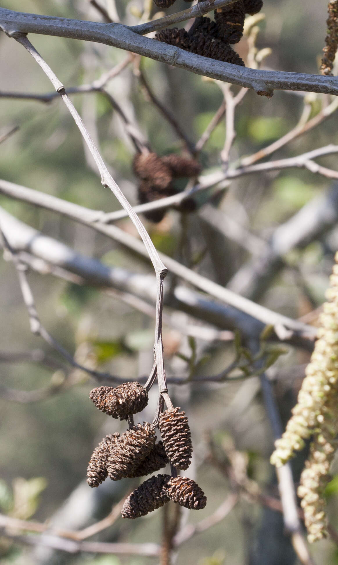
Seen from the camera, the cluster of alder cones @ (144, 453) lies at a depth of 203 mm.
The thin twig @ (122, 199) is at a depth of 192 mm.
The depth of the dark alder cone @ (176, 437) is 198 mm.
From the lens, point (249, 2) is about 253 mm away.
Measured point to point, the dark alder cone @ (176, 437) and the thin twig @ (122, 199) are 71 mm apart.
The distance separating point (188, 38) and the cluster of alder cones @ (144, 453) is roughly 142 mm.
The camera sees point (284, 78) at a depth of 208 mm.
